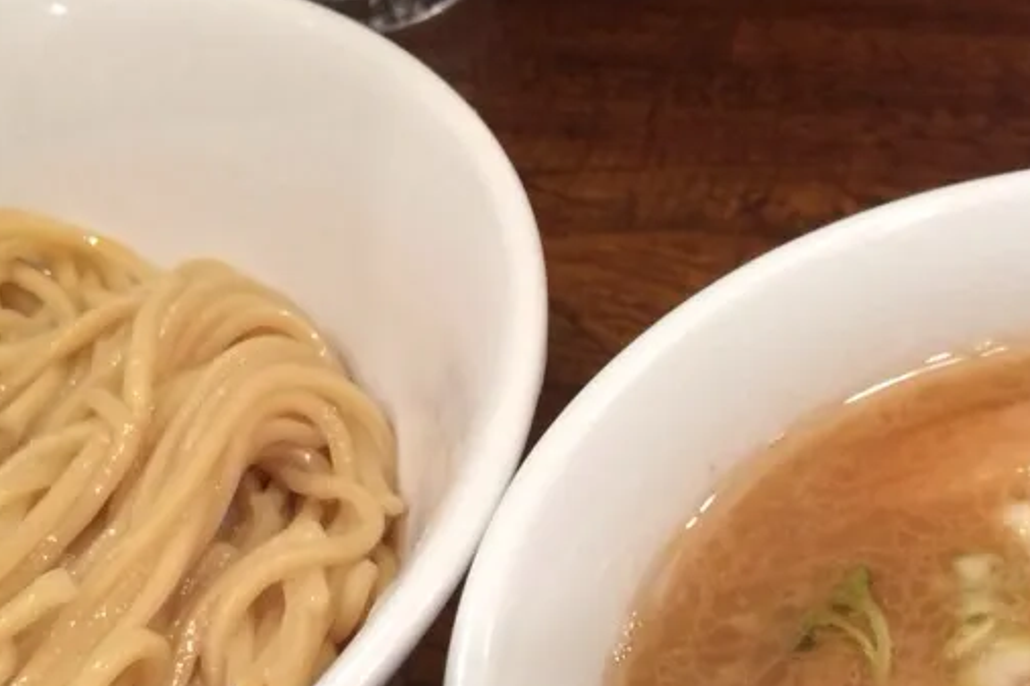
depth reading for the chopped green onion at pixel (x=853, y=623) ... 0.379m
